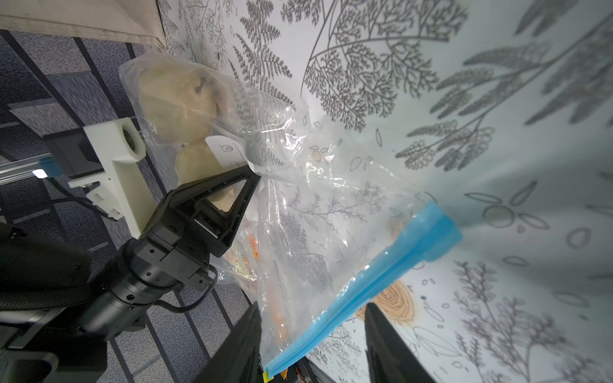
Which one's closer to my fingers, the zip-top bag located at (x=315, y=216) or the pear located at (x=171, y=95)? the zip-top bag
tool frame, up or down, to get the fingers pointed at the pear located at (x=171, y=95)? up
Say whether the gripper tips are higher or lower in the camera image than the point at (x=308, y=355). higher
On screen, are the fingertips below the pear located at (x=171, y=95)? yes
